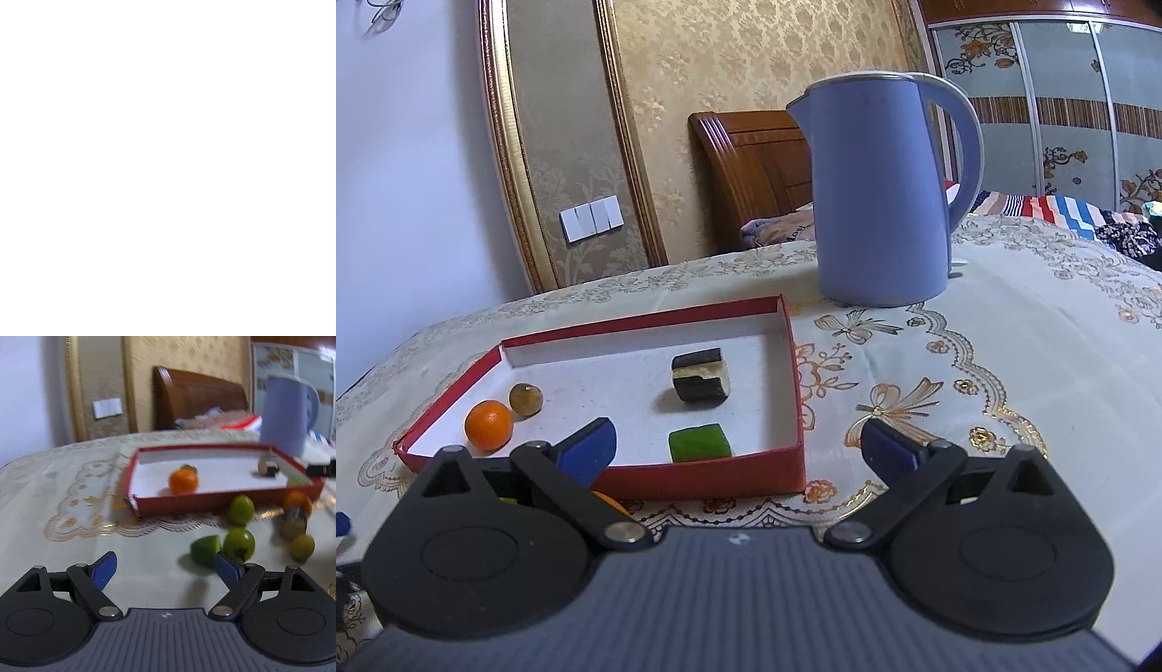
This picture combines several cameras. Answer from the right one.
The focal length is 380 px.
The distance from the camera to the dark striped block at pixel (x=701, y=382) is 25.5 centimeters.
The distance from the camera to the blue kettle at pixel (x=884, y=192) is 32.5 centimeters.
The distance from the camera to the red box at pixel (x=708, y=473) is 17.4 centimeters.
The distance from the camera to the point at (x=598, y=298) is 57.6 centimeters.
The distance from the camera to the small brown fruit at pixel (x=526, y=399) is 28.4 centimeters.
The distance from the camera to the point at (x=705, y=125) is 114.2 centimeters.
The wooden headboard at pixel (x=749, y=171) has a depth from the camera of 122.9 centimeters.
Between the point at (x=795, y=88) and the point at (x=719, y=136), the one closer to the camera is the point at (x=719, y=136).
